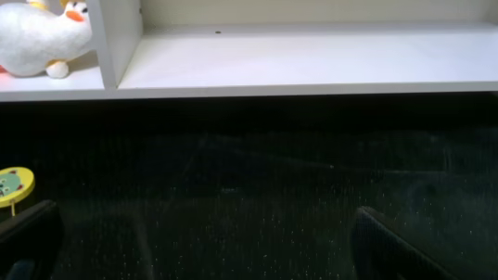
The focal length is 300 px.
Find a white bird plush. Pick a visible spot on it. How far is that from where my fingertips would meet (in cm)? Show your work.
Where the fingertips would meet: at (207, 209), depth ≈ 9.9 cm
White bird plush: at (37, 39), depth ≈ 31.1 cm
Forward = object depth − fingertip depth = 31.1 − 9.9 = 21.2 cm
Right of the fingertips ≈ -17.4 cm
Down from the fingertips ≈ -11.0 cm
Total distance = √(forward² + right² + down²) = √(21.2² + (-17.4)² + (-11.0)²) = 29.5 cm
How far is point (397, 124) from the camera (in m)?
0.383
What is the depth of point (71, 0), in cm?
32.0
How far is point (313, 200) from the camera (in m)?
0.290
